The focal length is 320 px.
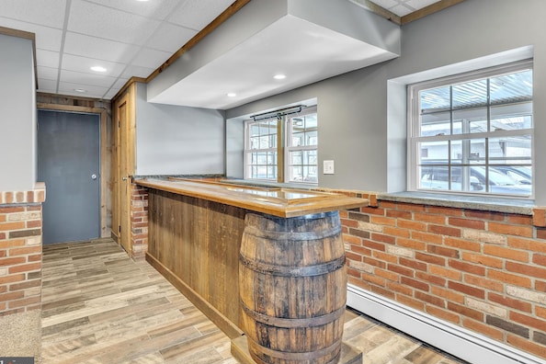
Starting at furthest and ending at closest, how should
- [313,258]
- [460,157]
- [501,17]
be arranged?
[460,157] → [501,17] → [313,258]

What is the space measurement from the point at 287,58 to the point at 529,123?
65.2 inches

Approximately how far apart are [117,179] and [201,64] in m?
2.85

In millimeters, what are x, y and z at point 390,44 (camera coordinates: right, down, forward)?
(844, -993, 2317)

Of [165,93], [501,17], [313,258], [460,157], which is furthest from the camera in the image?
[165,93]

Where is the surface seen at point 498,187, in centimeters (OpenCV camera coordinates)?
(149, 3, 215)

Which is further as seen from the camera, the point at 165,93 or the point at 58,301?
the point at 165,93

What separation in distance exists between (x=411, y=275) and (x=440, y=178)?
30.4 inches

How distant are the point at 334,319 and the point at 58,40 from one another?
2.98 metres

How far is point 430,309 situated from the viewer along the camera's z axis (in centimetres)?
215

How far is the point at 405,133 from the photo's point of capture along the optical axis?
8.57 feet

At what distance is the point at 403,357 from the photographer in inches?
77.2

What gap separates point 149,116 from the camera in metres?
3.91

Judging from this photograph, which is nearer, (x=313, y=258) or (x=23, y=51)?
(x=313, y=258)

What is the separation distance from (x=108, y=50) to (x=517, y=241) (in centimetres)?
335

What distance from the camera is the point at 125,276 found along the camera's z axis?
10.8 feet

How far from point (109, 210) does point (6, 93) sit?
289 cm

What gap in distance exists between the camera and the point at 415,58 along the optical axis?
230 centimetres

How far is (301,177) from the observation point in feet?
12.5

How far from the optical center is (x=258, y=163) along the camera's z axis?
4515mm

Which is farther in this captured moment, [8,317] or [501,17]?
[8,317]

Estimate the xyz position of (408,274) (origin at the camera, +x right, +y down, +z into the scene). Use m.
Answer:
(0.96, 0.65, 2.28)

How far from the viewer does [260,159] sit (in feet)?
14.7
